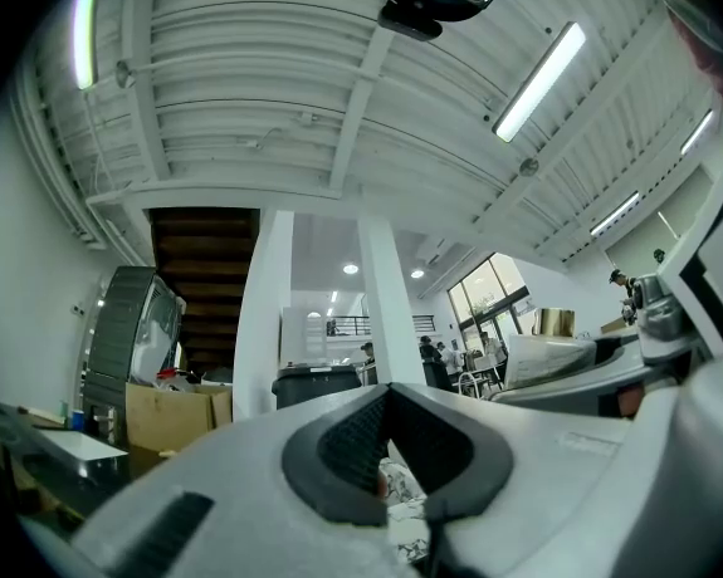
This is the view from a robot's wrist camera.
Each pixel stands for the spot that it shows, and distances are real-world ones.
* **Euclidean distance the spot at pixel 448,287 to the spot at pixel 492,205:** 17.3 ft.
* **sensor-to-spot at pixel 448,287 distance:** 22.4 ft.
* **camera range to the spot at pixel 426,348:** 5.9 ft.
